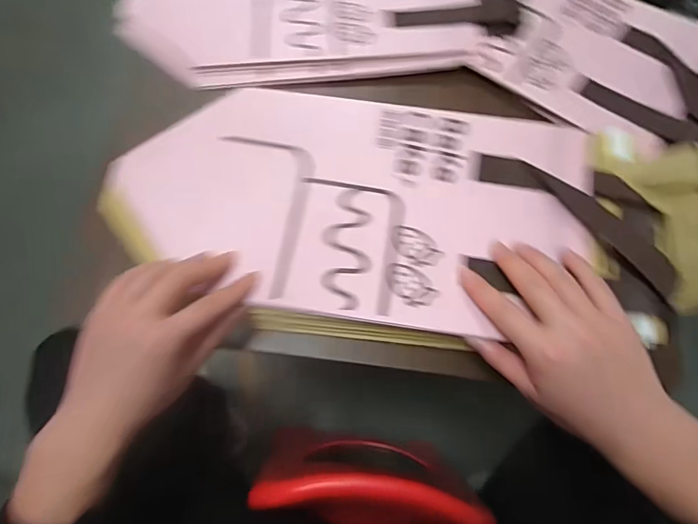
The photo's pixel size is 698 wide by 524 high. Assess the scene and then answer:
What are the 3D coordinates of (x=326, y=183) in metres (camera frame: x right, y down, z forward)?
(-0.021, -0.071, 0.380)

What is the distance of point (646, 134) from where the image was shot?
0.443 m

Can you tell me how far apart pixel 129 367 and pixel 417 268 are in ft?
0.757

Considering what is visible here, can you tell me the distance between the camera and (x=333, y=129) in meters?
0.389

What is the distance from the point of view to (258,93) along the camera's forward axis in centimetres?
39.8

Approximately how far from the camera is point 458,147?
1.277 ft

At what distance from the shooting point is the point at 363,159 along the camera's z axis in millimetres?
384

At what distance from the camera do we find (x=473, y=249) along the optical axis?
1.176 feet

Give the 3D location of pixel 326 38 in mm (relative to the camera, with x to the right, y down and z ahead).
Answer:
(-26, -260, 489)

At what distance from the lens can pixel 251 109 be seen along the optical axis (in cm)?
39.5

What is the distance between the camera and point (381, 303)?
1.118 ft

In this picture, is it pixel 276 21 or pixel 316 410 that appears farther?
pixel 316 410

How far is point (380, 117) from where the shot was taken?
0.392m

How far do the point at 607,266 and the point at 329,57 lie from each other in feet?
1.195

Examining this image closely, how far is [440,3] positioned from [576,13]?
0.169m

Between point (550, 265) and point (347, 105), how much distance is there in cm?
22.8

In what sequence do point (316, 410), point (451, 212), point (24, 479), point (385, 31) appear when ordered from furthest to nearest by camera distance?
1. point (316, 410)
2. point (385, 31)
3. point (451, 212)
4. point (24, 479)

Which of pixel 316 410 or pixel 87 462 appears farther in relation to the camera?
pixel 316 410

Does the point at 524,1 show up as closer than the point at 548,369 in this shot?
No

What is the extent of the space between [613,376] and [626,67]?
0.393m

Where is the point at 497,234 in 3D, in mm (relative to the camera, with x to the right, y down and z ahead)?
(128, -24, 362)

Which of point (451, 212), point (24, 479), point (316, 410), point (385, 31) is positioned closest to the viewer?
point (24, 479)

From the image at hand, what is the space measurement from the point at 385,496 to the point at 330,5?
563mm
